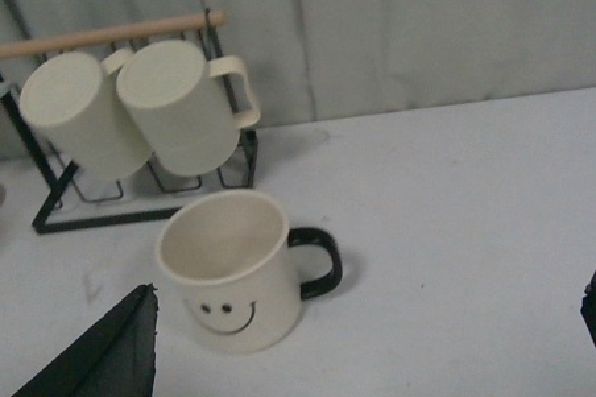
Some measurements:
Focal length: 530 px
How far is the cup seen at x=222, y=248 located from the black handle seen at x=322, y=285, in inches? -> About 3.4 inches apart.
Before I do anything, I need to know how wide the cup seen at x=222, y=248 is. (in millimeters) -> Something like 103 millimeters.
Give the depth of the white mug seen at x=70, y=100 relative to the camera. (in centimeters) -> Its depth is about 41.7 centimeters.
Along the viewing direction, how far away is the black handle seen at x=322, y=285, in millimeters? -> Roughly 397 millimeters from the viewpoint.
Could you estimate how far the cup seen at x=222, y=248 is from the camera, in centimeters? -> 42.1 centimeters, roughly.
